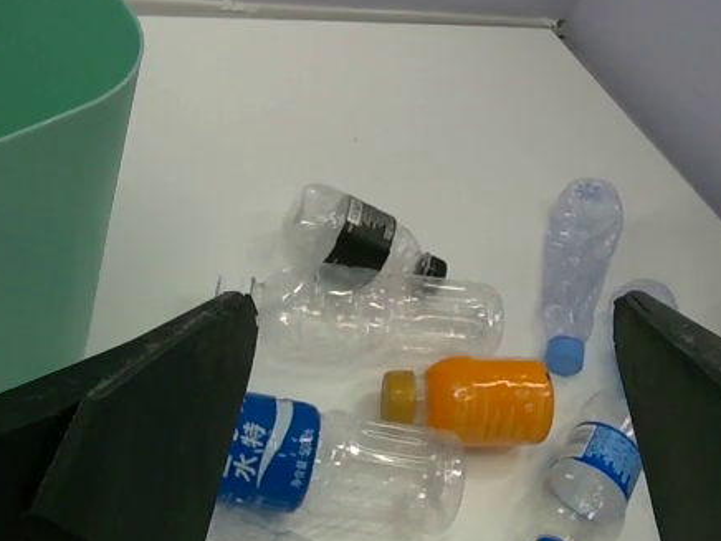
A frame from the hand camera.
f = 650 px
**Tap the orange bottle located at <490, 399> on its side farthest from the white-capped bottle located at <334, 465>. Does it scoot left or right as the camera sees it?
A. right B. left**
B

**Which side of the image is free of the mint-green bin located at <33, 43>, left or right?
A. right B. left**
A

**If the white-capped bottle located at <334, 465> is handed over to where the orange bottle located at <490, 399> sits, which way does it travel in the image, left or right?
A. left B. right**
B

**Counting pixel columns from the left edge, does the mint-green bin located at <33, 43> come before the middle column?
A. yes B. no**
A

